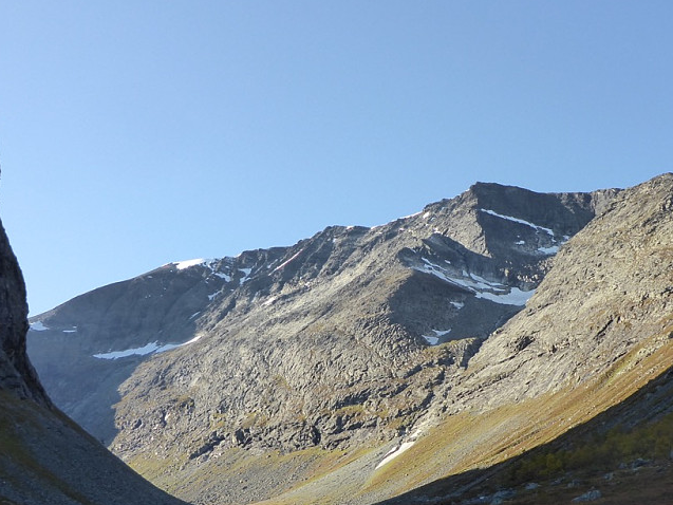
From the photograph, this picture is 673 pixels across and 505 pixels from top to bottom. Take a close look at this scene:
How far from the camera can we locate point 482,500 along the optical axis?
62.3 metres

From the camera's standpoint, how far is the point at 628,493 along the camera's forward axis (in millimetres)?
38238

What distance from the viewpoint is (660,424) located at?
66839 millimetres

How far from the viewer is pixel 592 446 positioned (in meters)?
73.5

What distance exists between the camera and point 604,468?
62.5 metres

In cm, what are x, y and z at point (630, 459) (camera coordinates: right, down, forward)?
(3027, 2126, 6203)

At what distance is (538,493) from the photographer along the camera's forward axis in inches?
2090

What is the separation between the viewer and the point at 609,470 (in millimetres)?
60193

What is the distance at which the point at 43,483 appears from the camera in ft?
252

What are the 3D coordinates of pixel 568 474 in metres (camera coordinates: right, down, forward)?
(25.22, 24.10, 65.80)

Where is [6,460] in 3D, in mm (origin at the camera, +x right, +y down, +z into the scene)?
(-38004, 24346, 77110)

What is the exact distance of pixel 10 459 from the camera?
78116mm
